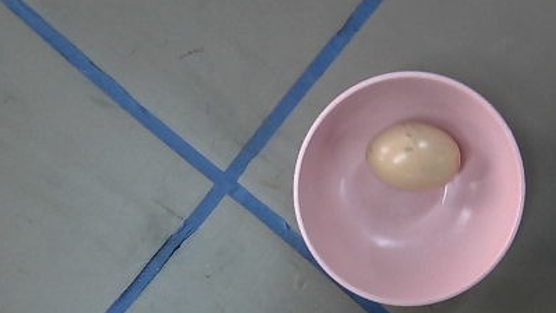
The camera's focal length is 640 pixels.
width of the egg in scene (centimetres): 5.4
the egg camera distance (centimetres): 37.0
